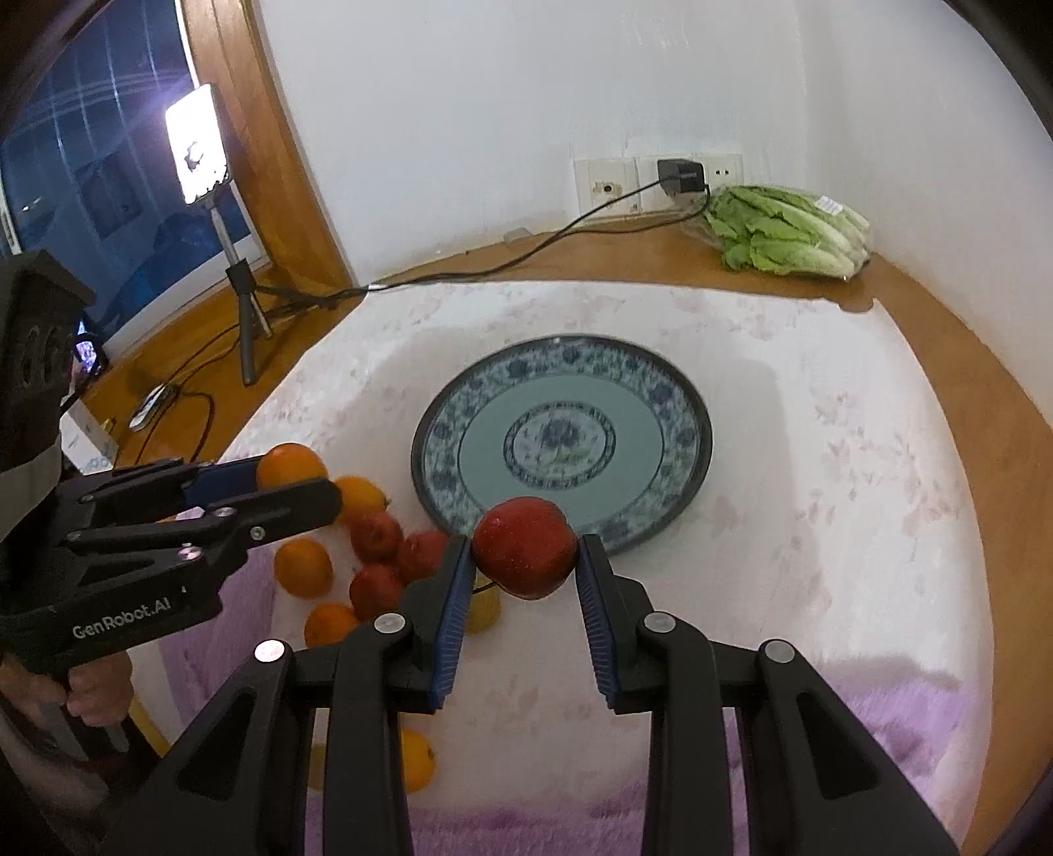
Question: For the bagged lettuce, the stationary target, which direction must the red apple be moved horizontally in the image?
Answer: Right

Question: Is the red apple less wide than 5 centimeters? True or false?
Answer: True

Question: Considering only the image's vertical axis, to reach the plugged charger, which way does the red apple need to move?
Answer: Up

Question: To be placed on the red apple, does the plate seen at x=678, y=394 have to go down or up in the frame?
Answer: Down

Question: Which way, closer to the camera or farther from it, must the plugged charger be carried to arrive at the red apple?
Answer: Closer

Question: does moving the red apple to the bagged lettuce mean bringing it closer to the camera or farther from the camera?
Answer: Farther

